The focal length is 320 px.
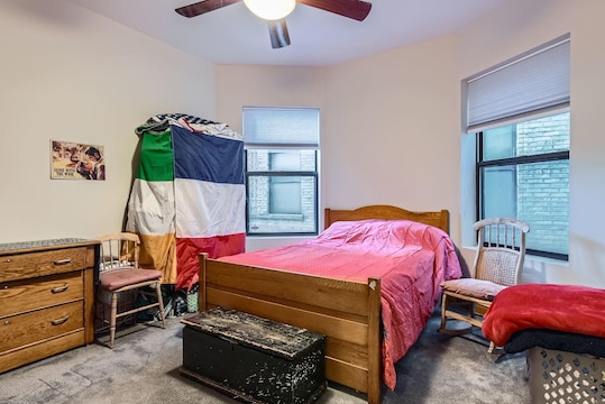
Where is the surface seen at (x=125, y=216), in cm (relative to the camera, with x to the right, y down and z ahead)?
(-176, 14, 315)

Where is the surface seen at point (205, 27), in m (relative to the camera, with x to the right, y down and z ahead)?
(-0.96, -1.74, 3.12)

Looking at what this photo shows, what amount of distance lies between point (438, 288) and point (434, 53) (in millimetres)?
2475

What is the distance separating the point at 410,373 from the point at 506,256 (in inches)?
51.9

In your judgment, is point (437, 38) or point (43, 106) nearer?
point (43, 106)

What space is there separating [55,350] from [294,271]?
1810mm

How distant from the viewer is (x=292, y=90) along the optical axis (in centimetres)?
410

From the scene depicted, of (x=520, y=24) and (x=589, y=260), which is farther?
(x=520, y=24)

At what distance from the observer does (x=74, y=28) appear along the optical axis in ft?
8.90

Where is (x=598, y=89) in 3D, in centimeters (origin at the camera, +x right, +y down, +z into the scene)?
(199, -76, 211)

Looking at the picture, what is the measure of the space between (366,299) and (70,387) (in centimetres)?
181

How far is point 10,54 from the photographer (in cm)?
234

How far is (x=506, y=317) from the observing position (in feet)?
5.23

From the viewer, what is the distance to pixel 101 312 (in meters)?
2.70

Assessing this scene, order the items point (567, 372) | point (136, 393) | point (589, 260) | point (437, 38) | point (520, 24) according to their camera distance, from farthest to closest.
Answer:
point (437, 38)
point (520, 24)
point (589, 260)
point (136, 393)
point (567, 372)

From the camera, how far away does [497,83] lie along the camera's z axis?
2977 millimetres

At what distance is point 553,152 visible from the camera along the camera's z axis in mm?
2584

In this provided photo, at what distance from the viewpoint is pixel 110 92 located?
2992 mm

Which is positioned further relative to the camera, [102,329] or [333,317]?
[102,329]

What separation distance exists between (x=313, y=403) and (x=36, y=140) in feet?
9.16

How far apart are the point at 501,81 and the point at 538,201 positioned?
116cm

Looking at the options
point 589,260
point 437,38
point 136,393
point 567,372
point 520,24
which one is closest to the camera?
point 567,372

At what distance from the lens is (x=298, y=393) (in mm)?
1580
